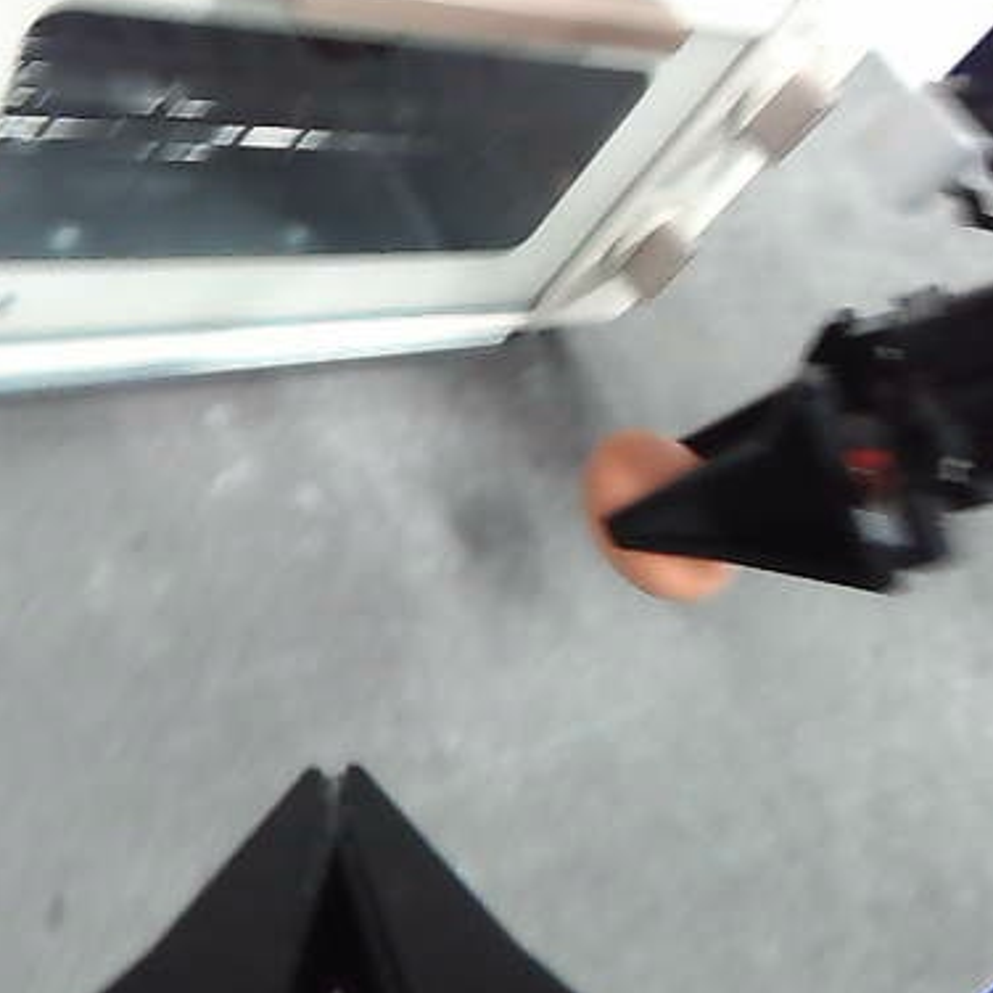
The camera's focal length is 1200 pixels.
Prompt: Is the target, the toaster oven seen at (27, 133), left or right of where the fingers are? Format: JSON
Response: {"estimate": "left"}

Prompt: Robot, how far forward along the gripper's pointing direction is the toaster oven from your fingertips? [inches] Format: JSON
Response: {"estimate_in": 8.2}

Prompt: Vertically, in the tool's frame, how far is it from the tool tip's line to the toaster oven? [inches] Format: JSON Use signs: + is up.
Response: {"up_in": 2.1}

